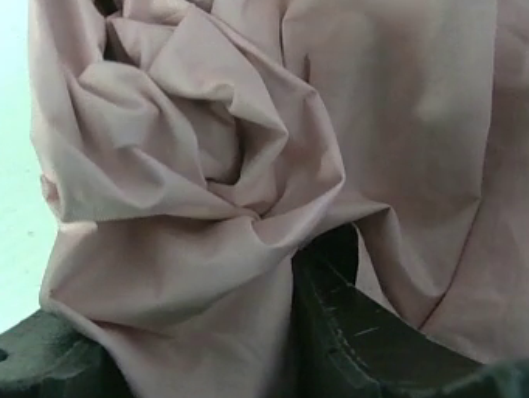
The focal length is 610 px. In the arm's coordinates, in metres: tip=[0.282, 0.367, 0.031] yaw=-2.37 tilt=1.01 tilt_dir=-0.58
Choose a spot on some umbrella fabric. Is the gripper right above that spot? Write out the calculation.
Umbrella fabric: at (185, 266)
Spot straight below the gripper: (213, 240)
Offset right in the image ~ 0.015 m (measured in the arm's xy plane; from this camera angle, the point appears left of the landing spot)
Offset up in the image ~ -0.002 m
Image right, in the arm's axes = (cos(yaw), sin(yaw)) = (cos(-2.37), sin(-2.37)) = (-0.717, -0.697)
Image up, in the arm's axes = (-sin(yaw), cos(yaw)) = (0.697, -0.717)
Move = offset right * image right + offset up * image up = 0.015 * (-0.717, -0.697) + (-0.002) * (0.697, -0.717) = (-0.012, -0.009) m
Target = tip + move = (0.282, 0.367) + (-0.012, -0.009) = (0.270, 0.358) m
Distance to move = sqrt((-0.012)**2 + (-0.009)**2) = 0.015 m
Lined up (within 0.02 m)? 0.015 < 0.02, so yes
